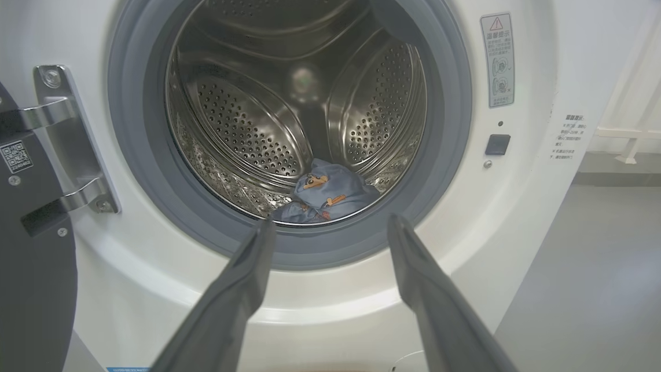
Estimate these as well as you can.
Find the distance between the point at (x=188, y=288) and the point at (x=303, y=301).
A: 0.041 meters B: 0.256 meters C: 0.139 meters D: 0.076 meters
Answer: C
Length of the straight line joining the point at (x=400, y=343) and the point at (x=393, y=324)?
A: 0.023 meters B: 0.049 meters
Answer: B
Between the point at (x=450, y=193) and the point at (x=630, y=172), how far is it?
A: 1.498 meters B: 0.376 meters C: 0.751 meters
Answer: A
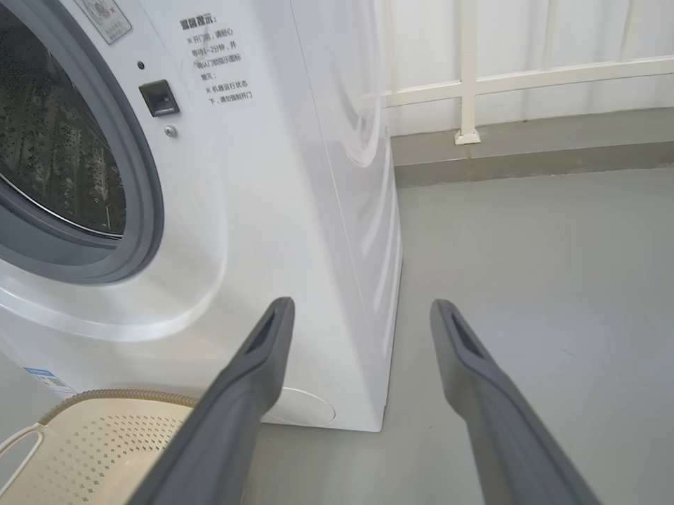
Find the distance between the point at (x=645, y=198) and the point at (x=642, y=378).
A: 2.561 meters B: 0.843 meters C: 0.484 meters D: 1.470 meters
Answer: C
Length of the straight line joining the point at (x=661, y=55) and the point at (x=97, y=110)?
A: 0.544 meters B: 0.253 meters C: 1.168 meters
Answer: C
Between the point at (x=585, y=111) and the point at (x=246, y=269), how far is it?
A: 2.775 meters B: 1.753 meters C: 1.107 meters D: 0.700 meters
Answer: C
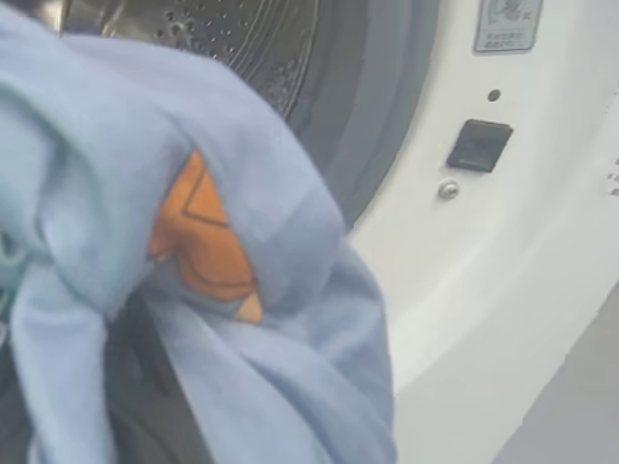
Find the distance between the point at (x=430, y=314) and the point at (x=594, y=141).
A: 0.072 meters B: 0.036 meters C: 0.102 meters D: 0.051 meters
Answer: C
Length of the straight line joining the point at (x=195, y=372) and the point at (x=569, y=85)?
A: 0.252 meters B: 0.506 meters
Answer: A
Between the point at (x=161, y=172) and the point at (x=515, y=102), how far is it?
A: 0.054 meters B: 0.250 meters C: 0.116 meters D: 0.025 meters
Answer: B
